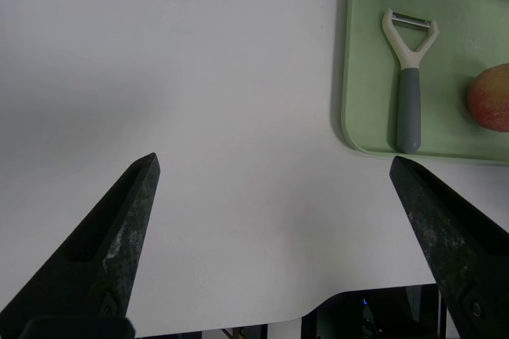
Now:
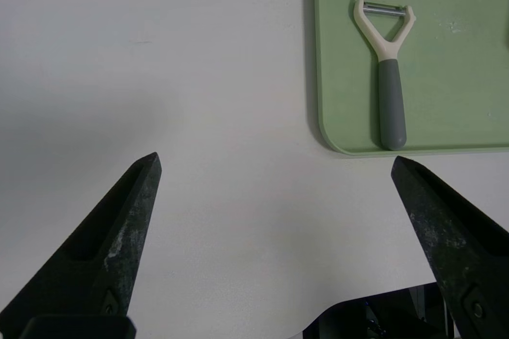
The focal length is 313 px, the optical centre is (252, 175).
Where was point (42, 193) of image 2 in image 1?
[82, 159]
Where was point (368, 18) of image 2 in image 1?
[396, 28]
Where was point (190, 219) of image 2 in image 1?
[214, 199]
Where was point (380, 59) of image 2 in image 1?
[402, 67]
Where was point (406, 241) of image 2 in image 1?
[411, 242]
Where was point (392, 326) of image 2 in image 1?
[388, 326]
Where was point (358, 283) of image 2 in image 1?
[362, 277]
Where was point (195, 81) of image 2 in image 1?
[231, 70]
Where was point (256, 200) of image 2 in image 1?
[276, 187]
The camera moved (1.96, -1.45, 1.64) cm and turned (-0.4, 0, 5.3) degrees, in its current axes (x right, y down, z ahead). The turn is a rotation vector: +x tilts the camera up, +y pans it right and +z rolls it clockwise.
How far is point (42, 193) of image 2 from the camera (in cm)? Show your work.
Same point in image 1: (82, 159)
Lens distortion: small
With the camera's turn undone = (82, 159) rotated by (0.4, 0, -5.3) degrees = (81, 173)
Shift in x = 81 − 42 = 39 px
Pixels from centre = 81 − 252 = -171 px
Depth = (focal length × move right − pixels from centre × move ahead) / shift = (313 × 1.96 − (-171) × 1.64) / 39 = (613.48 − (-280.44)) / 39 = 893.92 / 39 = 22.9 cm
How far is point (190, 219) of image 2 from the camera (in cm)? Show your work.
Same point in image 1: (214, 199)
Lens distortion: small
With the camera's turn undone = (214, 199) rotated by (0.4, 0, -5.3) degrees = (216, 200)
Shift in x = 216 − 190 = 26 px
Pixels from centre = 216 − 252 = -36 px
Depth = (focal length × move right − pixels from centre × move ahead) / shift = (313 × 1.96 − (-36) × 1.64) / 26 = (613.48 − (-59.04)) / 26 = 672.52 / 26 = 25.9 cm
